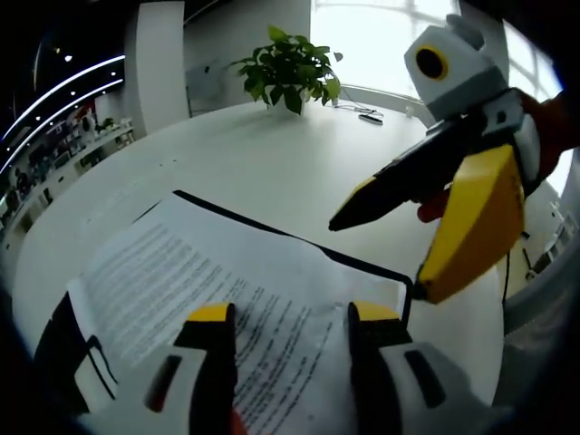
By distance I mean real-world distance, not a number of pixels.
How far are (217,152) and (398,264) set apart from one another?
0.37 m

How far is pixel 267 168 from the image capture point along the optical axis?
0.979 ft

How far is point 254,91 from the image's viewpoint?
1.976ft

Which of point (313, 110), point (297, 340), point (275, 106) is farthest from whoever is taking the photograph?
point (313, 110)

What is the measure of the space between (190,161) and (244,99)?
2548 millimetres

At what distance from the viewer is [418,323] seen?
10.9 centimetres

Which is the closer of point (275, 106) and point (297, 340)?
point (297, 340)

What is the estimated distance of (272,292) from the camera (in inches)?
5.05

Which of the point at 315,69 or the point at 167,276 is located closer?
the point at 167,276

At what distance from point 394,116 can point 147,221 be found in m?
1.30

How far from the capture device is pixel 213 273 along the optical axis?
0.460ft

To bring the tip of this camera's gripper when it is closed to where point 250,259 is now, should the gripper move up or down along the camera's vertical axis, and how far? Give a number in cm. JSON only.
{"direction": "up", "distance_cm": 2.4}

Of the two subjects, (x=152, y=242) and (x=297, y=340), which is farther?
(x=152, y=242)

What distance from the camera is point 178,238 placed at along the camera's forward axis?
16.8cm

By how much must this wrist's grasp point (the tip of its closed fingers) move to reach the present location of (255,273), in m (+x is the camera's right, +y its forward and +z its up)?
(-0.032, 0.026, 0.015)

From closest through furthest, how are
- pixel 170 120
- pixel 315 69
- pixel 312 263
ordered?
pixel 312 263
pixel 315 69
pixel 170 120

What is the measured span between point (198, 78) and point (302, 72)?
2995 millimetres

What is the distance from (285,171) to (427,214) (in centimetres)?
21.4

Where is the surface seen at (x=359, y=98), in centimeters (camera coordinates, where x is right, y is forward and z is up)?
(74.1, 171.7, 131.4)

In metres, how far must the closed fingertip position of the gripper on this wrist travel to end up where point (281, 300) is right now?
0.01

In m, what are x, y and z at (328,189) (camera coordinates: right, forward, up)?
(0.048, 0.249, 0.037)

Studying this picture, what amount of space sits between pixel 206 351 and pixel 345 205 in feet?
0.40

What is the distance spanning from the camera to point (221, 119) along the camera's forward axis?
26.82 inches

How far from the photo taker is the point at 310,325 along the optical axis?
107 mm

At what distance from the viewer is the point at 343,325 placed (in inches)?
4.12

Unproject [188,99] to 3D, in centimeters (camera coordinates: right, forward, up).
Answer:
(-180.0, 250.0, 206.1)

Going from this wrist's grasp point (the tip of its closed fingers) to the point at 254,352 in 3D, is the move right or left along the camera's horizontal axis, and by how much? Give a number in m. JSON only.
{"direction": "left", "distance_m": 0.027}
